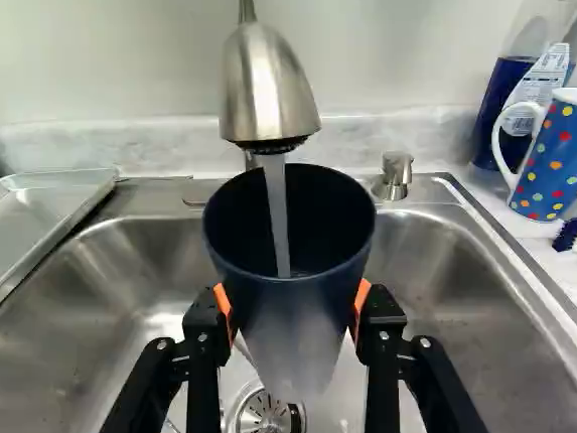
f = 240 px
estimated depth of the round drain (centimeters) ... 32.7
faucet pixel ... (267, 92)
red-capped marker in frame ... 0.
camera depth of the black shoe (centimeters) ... No black shoe visible.
